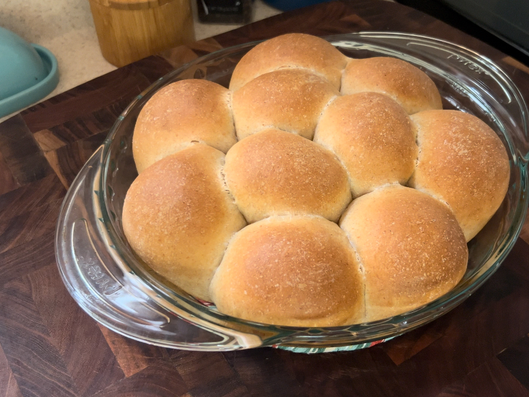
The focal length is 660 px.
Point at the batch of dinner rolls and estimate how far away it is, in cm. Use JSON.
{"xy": [311, 185], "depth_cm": 38.0}
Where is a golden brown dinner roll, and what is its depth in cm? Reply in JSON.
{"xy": [181, 217], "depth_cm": 37.4}
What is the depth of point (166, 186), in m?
0.38
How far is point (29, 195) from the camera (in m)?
0.48
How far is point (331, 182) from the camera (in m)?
0.39
